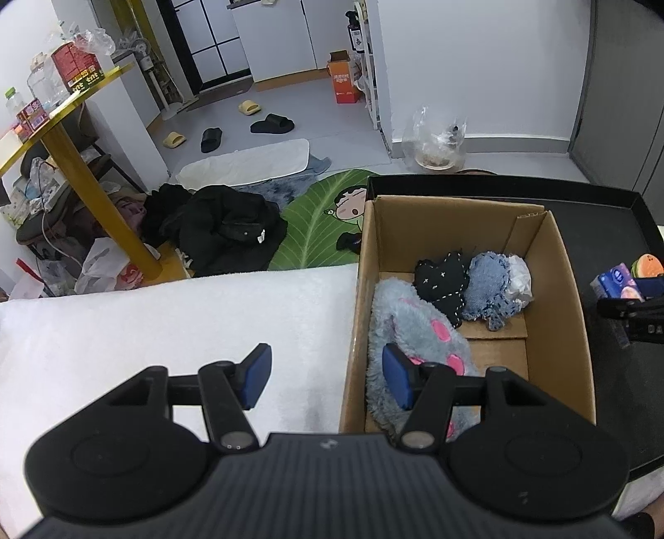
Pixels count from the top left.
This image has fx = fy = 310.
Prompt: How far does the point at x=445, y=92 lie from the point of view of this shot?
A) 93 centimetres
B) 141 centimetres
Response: A

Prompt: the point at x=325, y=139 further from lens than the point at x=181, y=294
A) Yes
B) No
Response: A

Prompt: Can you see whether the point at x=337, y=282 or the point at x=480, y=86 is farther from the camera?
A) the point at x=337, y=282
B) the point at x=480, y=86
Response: B

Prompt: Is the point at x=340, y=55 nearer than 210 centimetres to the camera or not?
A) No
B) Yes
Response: B

